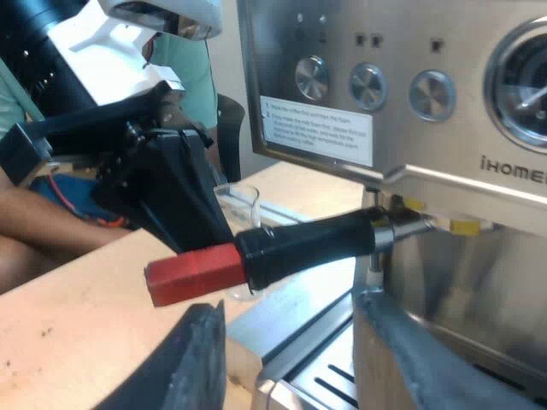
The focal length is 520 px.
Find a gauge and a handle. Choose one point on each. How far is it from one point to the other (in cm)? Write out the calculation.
Gauge: at (517, 68), depth: about 18.5 cm
Handle: at (278, 252), depth: about 26.5 cm
Gap across the image: about 11.0 cm
Depth gap = 26.5 - 18.5 = 8.0 cm
Distance = sqrt(gap across the image^2 + depth gap^2) = sqrt(11.0^2 + 8.0^2) = 13.6 cm
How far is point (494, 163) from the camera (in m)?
0.205
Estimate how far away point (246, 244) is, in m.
0.263
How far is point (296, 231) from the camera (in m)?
0.274
